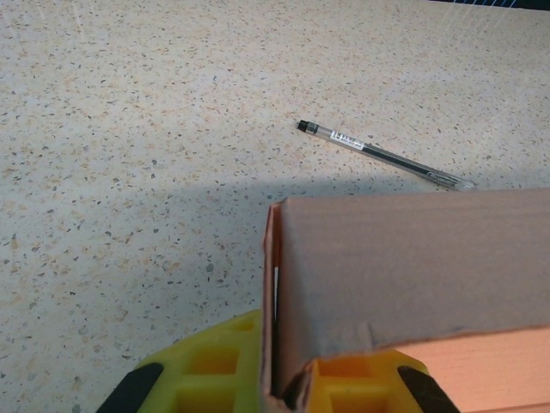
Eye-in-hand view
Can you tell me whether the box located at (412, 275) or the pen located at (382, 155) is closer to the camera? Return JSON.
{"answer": "box"}
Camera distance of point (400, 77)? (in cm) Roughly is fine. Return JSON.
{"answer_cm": 33}
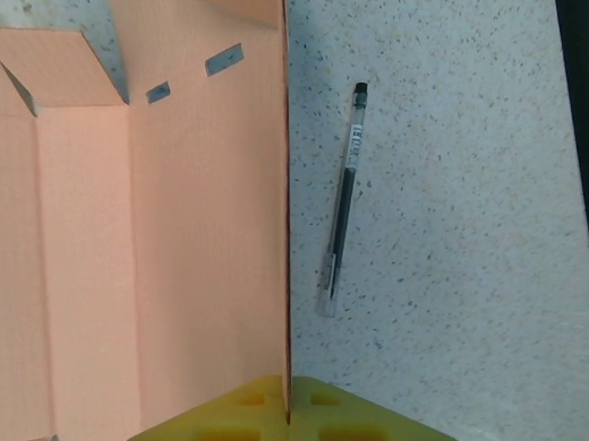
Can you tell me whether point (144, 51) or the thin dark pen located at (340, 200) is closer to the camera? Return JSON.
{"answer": "point (144, 51)"}
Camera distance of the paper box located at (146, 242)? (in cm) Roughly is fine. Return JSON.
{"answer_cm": 19}
